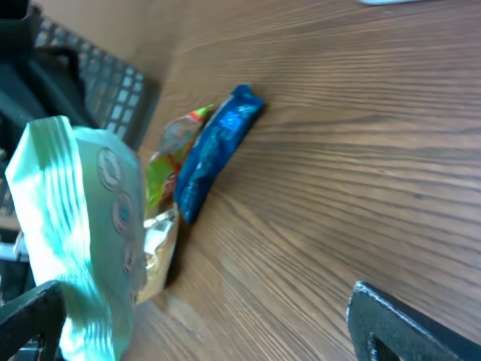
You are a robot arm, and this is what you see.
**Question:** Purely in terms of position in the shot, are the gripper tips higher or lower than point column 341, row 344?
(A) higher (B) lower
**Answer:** A

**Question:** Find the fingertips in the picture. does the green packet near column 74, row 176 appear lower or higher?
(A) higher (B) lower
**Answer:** A

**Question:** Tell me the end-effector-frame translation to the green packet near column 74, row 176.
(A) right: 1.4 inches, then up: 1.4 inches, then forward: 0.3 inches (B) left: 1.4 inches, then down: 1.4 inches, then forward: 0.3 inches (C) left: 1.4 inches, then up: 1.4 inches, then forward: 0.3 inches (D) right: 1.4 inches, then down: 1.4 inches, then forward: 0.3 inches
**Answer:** C

